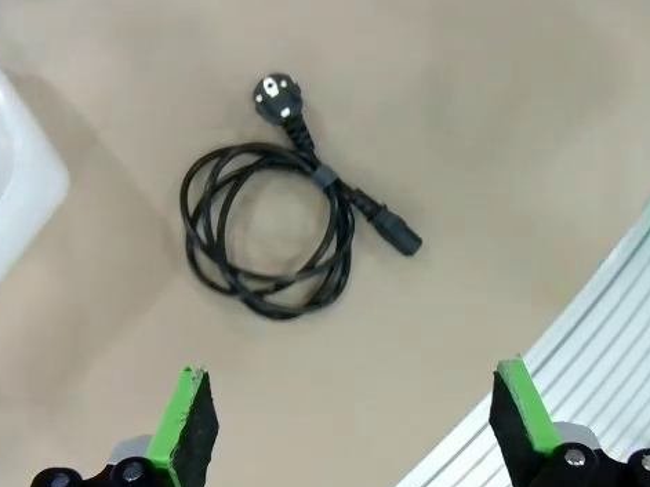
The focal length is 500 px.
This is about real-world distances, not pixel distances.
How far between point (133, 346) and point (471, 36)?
377 mm

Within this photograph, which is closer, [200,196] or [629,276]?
[200,196]

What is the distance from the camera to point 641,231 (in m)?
0.561

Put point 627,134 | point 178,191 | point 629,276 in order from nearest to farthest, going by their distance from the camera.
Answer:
point 178,191 < point 627,134 < point 629,276

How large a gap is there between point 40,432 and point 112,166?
234 mm

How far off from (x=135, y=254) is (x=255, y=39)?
193mm

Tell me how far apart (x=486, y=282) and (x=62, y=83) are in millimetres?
387

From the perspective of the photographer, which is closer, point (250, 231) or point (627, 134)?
point (250, 231)

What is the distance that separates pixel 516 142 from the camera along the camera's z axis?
1.285ft

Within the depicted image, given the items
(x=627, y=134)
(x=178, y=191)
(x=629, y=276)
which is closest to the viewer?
(x=178, y=191)

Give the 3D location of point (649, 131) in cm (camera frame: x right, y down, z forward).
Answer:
(31.2, -11.0, 40.4)

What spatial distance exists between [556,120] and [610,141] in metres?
0.061

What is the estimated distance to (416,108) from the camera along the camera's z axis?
385mm

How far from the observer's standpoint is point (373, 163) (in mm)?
382

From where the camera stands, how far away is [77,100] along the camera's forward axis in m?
0.364

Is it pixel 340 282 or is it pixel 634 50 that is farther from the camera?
pixel 634 50

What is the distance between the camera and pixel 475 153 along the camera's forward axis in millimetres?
389

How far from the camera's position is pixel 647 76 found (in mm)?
404

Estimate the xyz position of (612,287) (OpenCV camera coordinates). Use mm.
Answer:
(361, 56, 557)

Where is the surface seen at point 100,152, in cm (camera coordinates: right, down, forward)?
(-17.9, -7.2, 36.5)

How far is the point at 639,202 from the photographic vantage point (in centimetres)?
40.2

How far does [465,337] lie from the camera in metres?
0.388

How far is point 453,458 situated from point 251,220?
0.380m
